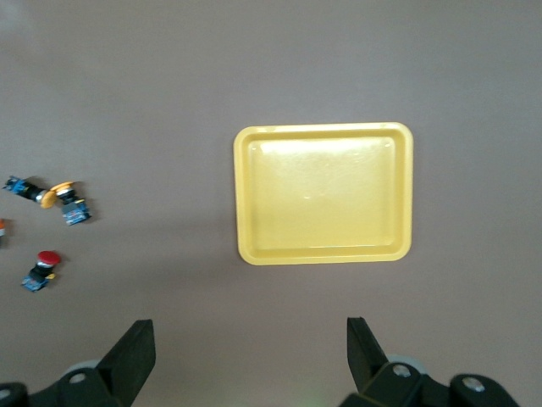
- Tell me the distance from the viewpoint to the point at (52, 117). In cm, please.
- 62.7 centimetres, roughly.
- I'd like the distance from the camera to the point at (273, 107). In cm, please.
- Approximately 62.4 centimetres.
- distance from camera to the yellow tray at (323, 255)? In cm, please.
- Approximately 64.0 centimetres.
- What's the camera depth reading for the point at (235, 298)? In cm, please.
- The camera is 67.1 centimetres from the point at (235, 298).
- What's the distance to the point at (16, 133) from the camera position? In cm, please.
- It's 63.1 centimetres away.
